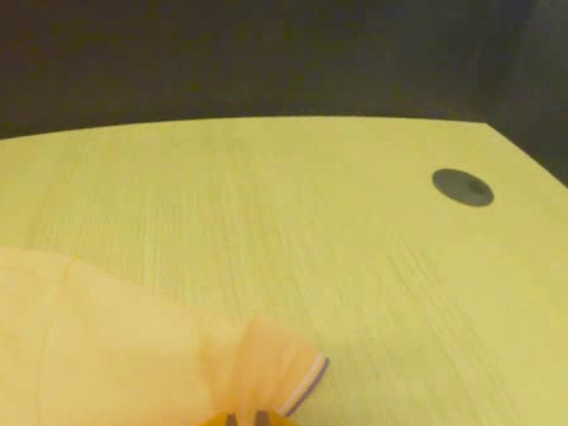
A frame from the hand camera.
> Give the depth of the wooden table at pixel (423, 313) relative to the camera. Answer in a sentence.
That's 0.198 meters.
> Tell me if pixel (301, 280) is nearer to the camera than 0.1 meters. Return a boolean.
False
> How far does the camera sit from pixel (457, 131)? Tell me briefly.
0.405 meters or so.
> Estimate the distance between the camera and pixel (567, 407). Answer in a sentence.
It's 0.149 meters away.
